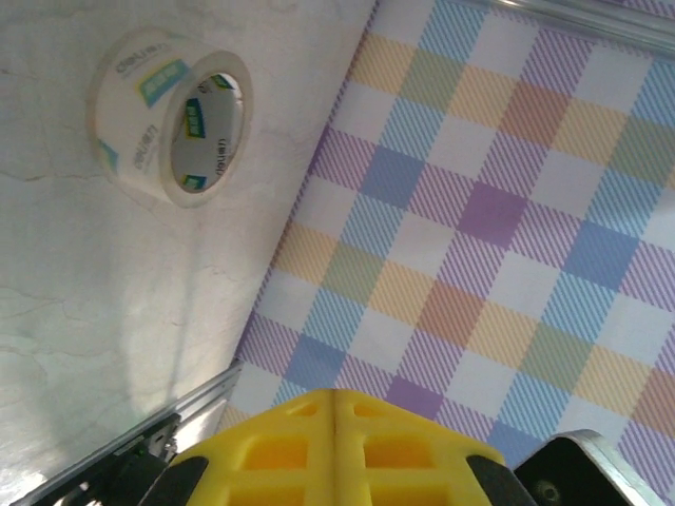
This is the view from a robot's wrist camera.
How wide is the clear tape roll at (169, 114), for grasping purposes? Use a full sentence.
The true width of the clear tape roll at (169, 114) is 103 millimetres.
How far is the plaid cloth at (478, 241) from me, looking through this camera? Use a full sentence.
The z-distance from the camera to the plaid cloth at (478, 241) is 681 millimetres.
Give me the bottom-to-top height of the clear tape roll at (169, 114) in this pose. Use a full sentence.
As it sits, the clear tape roll at (169, 114) is 48 millimetres tall.
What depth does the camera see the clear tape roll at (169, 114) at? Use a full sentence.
The scene depth at the clear tape roll at (169, 114) is 218 millimetres.
